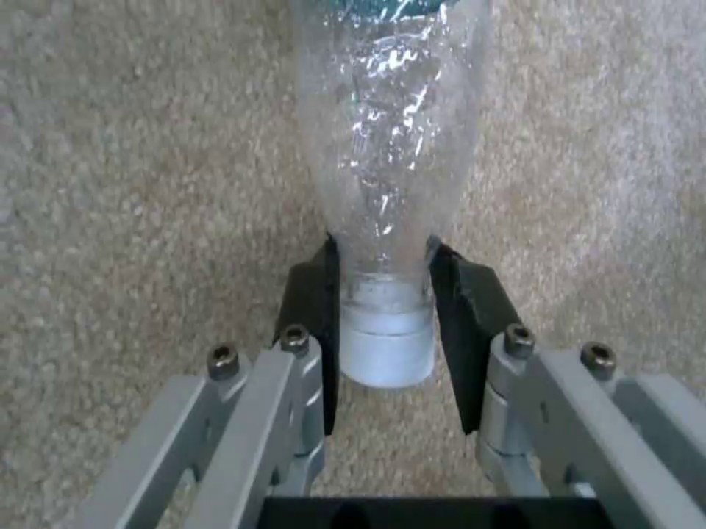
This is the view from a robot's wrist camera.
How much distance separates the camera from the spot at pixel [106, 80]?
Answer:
Approximately 4.1 inches.
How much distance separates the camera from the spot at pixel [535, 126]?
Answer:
Approximately 7.1 inches.
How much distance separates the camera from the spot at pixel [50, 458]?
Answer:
Approximately 3.8 inches.
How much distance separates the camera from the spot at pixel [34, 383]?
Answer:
Approximately 3.8 inches.
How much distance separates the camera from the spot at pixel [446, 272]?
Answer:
Approximately 4.6 inches.
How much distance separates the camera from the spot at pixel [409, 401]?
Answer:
Approximately 5.8 inches.
